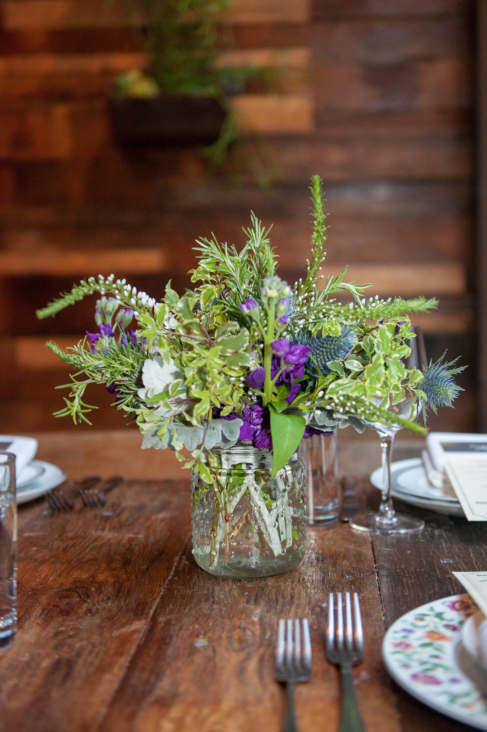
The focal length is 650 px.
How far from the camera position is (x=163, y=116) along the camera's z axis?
82.7 inches

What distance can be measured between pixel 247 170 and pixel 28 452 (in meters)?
1.54

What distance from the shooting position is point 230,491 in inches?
26.6

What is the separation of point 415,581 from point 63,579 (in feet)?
1.27

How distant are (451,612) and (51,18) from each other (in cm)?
242

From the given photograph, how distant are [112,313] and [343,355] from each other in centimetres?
28

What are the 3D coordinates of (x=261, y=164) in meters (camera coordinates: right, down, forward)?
(0.06, -0.72, 2.29)

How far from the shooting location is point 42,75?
2322 mm

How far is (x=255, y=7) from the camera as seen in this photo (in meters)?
2.25

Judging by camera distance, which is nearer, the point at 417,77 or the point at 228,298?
the point at 228,298

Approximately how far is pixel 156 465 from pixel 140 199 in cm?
132

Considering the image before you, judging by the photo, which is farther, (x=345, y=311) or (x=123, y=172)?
(x=123, y=172)

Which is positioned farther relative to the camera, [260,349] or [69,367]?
[69,367]

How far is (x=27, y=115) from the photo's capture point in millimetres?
2348

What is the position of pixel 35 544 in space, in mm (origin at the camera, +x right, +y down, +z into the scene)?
(-272, 233, 846)

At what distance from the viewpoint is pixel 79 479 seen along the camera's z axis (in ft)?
4.02

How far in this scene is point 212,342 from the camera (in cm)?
63

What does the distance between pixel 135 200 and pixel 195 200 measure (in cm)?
22

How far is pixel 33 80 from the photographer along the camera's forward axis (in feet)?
7.64

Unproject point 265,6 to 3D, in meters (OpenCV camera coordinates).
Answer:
(0.08, -1.25, 2.25)

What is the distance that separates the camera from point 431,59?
2223 mm
